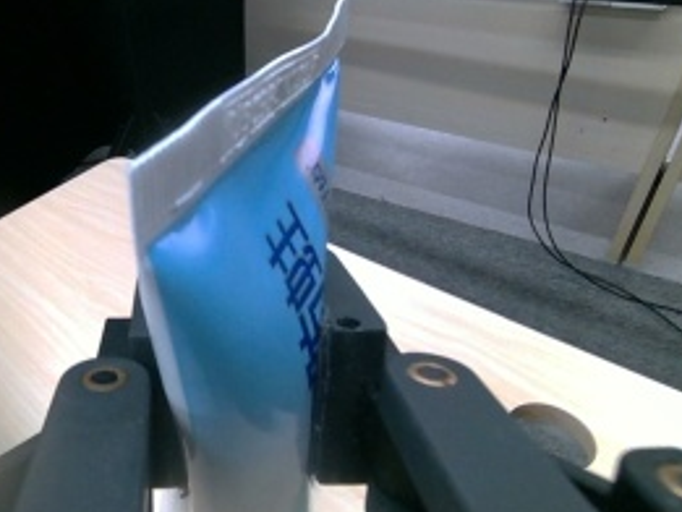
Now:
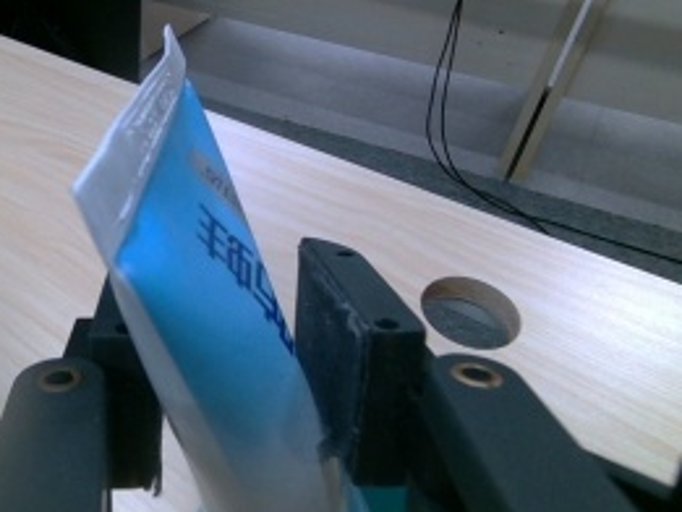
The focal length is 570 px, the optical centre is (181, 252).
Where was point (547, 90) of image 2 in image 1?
[663, 167]
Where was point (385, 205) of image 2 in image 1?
[475, 333]
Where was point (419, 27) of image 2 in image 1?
[517, 115]
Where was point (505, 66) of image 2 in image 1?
[611, 152]
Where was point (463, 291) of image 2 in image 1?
[545, 416]
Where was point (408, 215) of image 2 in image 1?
[496, 343]
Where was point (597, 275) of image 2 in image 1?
[672, 409]
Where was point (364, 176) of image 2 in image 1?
[456, 305]
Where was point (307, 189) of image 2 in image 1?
[406, 316]
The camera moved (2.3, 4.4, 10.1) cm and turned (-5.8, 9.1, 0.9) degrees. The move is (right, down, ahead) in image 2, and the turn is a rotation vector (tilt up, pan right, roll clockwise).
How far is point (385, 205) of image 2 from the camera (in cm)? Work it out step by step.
In image 1: (475, 333)
Lens distortion: small
Corrected for the turn = (475, 333) rotated by (5.8, -9.1, -0.9) degrees = (367, 268)
Parallax in y = 268 - 205 = 63 px
Pixels from centre = 268 - 252 = 16 px
Depth = (focal length * move down - pixels from centre * move ahead) / parallax = (570 * 4.4 - 16 * 10.1) / 63 = (2508 - 161.6) / 63 = 2346.4 / 63 = 37.2 cm
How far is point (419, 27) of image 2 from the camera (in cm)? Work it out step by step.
In image 1: (517, 115)
Lens distortion: small
Corrected for the turn = (517, 115) rotated by (5.8, -9.1, -0.9) degrees = (410, 61)
Parallax in y = 61 - 27 = 34 px
Pixels from centre = 61 - 252 = -191 px
Depth = (focal length * move down - pixels from centre * move ahead) / parallax = (570 * 4.4 - (-191) * 10.1) / 34 = (2508 - (-1929.1)) / 34 = 4437.1 / 34 = 130.5 cm
